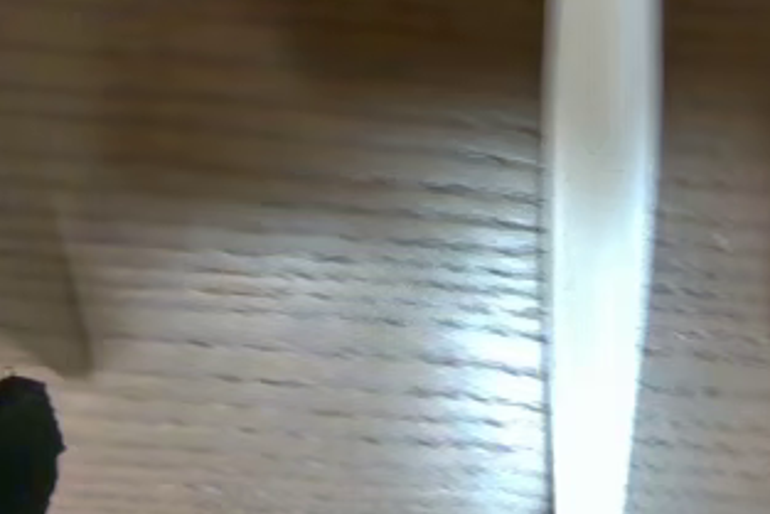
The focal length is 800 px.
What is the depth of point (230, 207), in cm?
9.4
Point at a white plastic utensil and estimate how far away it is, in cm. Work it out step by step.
Pixel: (601, 38)
Edges: (547, 204), (653, 206)
Size in pixels = √((653 − 547)² + (206 − 204)²) = 106 px
True size ≈ 1.2 cm
Distance from the camera = focal length × true size ÷ size in pixels = 800 × 1.2 ÷ 106 = 9.1 cm
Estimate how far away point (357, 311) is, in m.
0.100
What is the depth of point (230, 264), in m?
0.097
